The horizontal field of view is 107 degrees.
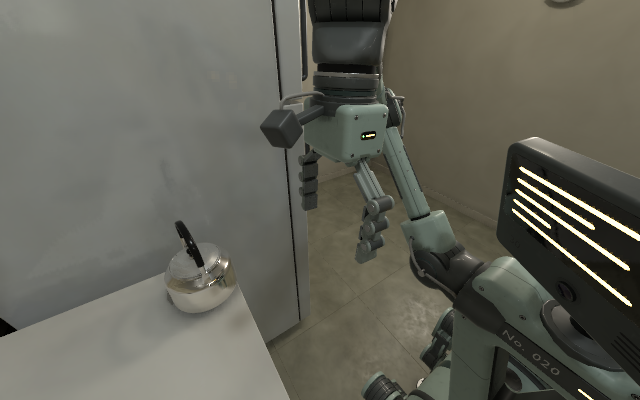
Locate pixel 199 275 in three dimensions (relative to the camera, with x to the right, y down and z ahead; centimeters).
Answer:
(-26.0, 16.3, 51.0)

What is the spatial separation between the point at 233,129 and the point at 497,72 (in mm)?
2039

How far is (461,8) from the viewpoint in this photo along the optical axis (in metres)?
1.809

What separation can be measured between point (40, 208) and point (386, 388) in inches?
38.08

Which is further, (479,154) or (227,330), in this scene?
(479,154)

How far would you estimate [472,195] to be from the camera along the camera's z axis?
7.154 feet

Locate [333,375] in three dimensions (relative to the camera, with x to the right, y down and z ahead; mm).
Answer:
(67, 877, 1183)

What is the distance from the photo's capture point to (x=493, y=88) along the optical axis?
5.899ft

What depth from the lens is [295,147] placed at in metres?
0.793

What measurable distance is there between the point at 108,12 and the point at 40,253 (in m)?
0.541

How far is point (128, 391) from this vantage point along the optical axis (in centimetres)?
42.1

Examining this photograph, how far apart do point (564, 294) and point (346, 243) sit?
1.689 meters

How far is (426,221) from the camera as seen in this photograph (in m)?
0.478

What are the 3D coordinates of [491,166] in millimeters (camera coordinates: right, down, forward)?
(1431, -280, 1975)

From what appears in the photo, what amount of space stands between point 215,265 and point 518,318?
0.568 m

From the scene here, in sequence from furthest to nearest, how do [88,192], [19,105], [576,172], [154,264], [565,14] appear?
[565,14], [154,264], [88,192], [19,105], [576,172]

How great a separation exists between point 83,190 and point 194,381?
476mm

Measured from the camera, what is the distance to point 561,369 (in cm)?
33.7

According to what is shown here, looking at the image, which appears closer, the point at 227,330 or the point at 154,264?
the point at 227,330

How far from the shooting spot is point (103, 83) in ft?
1.549

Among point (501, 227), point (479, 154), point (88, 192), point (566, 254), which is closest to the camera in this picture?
point (566, 254)

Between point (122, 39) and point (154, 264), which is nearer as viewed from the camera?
point (122, 39)

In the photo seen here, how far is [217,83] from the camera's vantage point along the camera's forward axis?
1.908 ft
